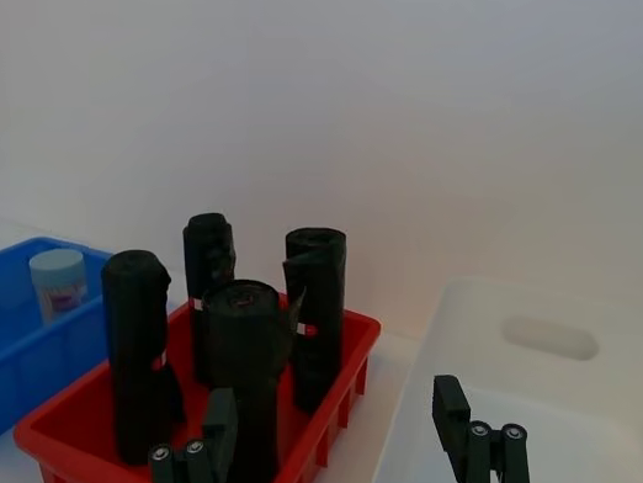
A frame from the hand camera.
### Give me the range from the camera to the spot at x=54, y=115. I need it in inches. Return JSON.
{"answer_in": 25.5}

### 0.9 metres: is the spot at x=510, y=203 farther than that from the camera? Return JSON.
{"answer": false}

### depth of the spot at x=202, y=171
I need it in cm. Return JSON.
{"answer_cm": 58.2}

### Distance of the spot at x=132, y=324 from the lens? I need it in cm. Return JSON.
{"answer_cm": 31.2}

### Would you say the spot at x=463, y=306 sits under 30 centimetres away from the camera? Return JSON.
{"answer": false}

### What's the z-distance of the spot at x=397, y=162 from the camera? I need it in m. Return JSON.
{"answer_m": 0.479}

